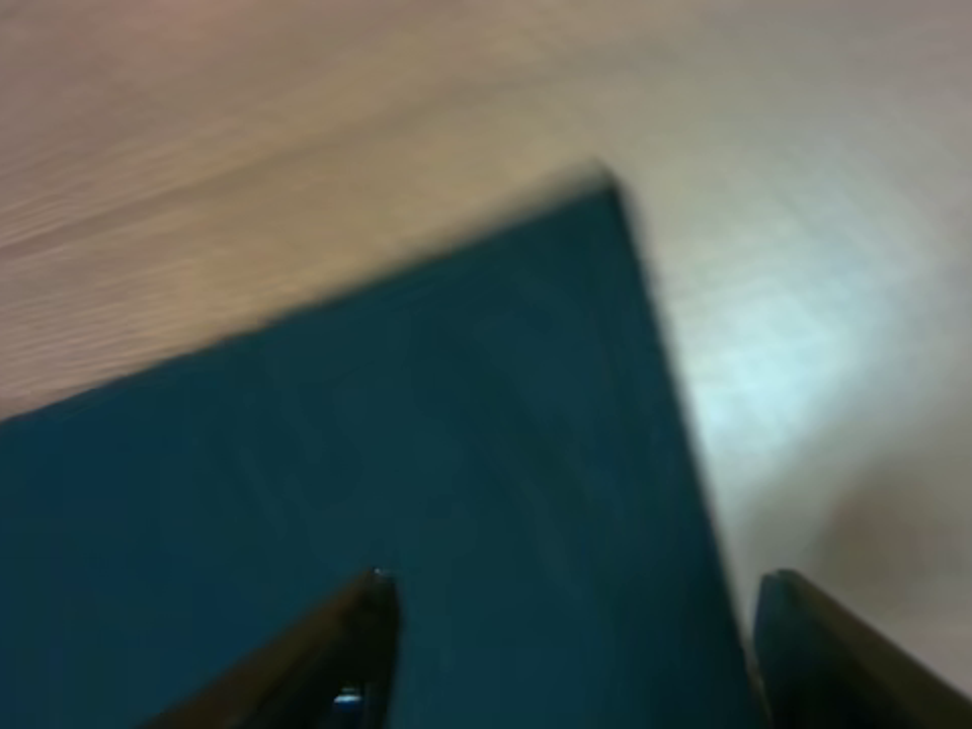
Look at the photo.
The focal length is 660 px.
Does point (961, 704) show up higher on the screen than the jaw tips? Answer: No.
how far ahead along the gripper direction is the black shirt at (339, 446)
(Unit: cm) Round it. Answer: Approx. 16 cm.
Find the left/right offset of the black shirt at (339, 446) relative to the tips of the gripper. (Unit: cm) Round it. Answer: Estimate: 10 cm to the left.
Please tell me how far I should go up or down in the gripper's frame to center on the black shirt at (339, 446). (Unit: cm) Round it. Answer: Move the gripper 8 cm down.
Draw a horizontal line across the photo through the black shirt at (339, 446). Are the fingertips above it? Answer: No.
